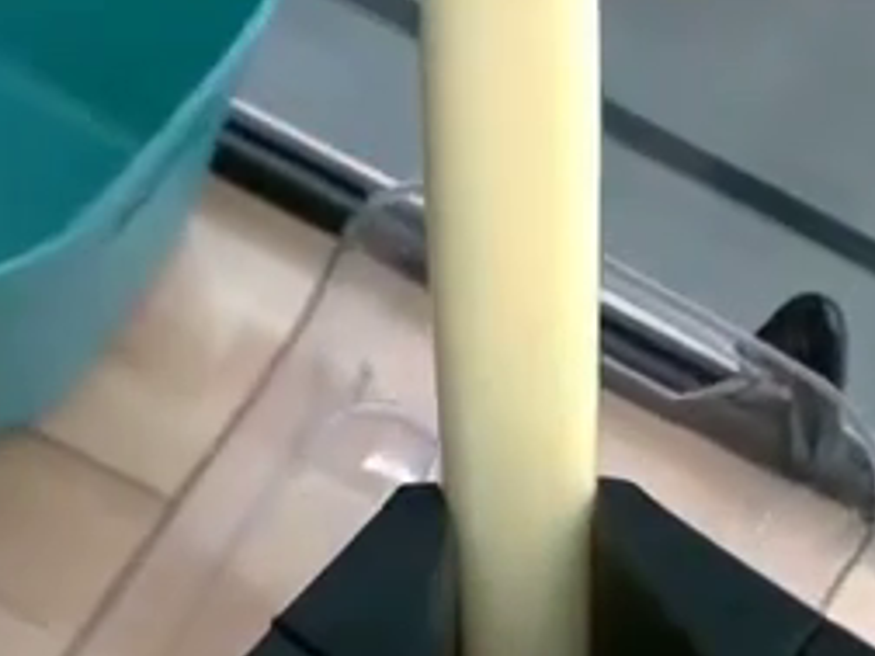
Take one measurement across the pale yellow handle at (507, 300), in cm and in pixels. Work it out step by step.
Real size ≈ 1.3 cm
Edge pixels: (435, 300), (595, 300)
Size in the image = 595 − 435 = 160 px
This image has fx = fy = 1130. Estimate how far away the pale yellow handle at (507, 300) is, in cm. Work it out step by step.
Distance from the camera = focal length × real size / size in the image = 1130 × 1.3 / 160 = 9.2 cm
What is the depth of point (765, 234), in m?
1.841
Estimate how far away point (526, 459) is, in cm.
9.3
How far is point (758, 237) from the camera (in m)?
1.830
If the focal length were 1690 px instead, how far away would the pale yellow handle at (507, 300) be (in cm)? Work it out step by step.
Distance from the camera = focal length × real size / size in the image = 1690 × 1.3 / 160 = 13.7 cm
